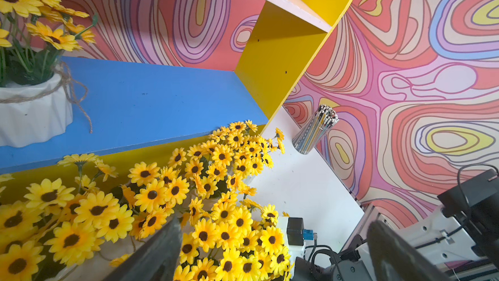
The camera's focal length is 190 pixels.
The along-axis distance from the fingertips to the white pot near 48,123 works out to 0.14 metres.
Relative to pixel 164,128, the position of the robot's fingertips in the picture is lower.
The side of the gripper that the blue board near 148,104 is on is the left.
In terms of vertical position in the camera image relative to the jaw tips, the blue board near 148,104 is further up.
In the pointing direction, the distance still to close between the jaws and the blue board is 0.27 metres.
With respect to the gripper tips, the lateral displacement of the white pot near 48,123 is 0.27 metres left.
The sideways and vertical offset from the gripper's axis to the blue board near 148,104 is 0.23 metres left and 0.04 metres down.
